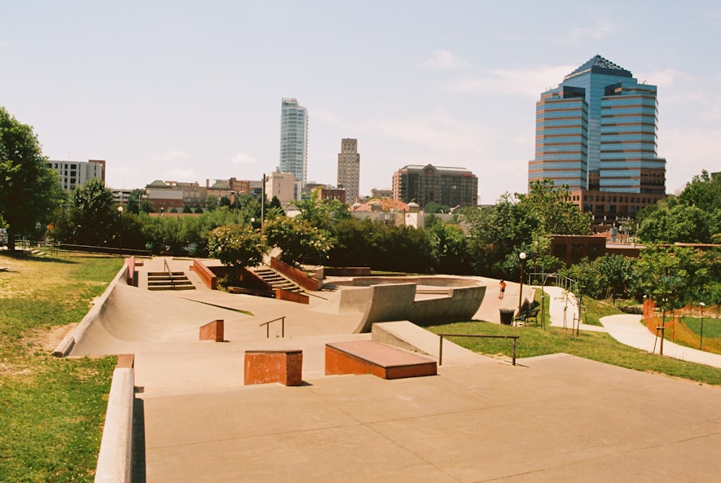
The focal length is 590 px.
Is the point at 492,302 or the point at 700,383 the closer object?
the point at 700,383

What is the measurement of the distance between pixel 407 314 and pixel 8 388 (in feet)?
39.7

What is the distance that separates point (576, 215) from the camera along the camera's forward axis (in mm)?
65467

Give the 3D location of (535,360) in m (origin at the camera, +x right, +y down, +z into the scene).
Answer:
(3.42, 2.32, 11.62)

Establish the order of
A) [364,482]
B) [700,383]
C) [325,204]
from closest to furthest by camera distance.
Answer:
1. [364,482]
2. [700,383]
3. [325,204]

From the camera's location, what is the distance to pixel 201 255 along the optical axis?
47.1 metres

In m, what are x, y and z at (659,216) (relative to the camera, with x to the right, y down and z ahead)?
(36.13, -3.04, 71.50)

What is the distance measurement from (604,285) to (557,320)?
1464cm

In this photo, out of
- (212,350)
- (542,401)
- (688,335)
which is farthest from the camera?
(688,335)

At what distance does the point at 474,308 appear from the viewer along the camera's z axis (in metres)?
20.2

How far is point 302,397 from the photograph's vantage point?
8.09 m

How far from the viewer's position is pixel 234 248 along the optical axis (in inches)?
1136

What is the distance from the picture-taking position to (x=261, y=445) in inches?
237

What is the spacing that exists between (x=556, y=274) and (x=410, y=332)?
28.5 m

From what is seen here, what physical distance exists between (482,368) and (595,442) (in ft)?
13.3

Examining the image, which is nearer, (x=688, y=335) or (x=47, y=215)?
(x=688, y=335)

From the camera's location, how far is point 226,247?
95.2ft

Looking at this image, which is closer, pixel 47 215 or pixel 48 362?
pixel 48 362

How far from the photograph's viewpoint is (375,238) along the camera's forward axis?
45245 millimetres

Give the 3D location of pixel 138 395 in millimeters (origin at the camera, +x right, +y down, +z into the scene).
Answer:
(-3037, 2111, 8209)

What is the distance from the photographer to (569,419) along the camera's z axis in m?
7.60

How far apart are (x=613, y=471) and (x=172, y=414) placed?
15.9 ft

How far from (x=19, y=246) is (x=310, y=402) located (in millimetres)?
40563
